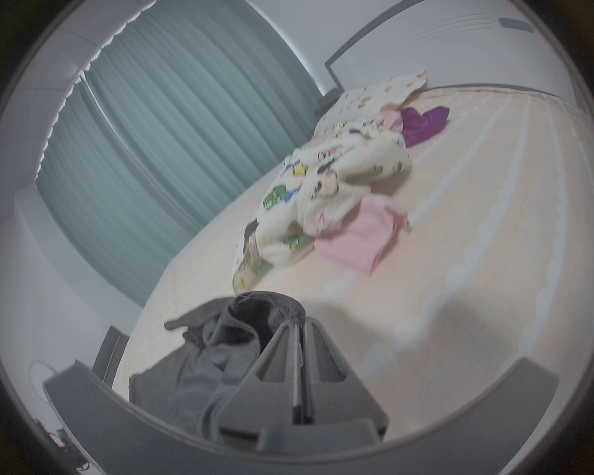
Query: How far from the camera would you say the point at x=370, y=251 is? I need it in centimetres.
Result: 15 cm or so.
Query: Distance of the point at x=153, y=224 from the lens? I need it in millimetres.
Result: 1267 mm or so.
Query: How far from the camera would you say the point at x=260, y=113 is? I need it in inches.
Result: Looks like 45 in.
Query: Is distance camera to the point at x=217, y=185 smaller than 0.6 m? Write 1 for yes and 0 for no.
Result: 0
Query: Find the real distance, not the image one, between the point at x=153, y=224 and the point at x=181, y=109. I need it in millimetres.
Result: Around 1106 mm.
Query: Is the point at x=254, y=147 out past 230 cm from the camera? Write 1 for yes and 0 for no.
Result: 0
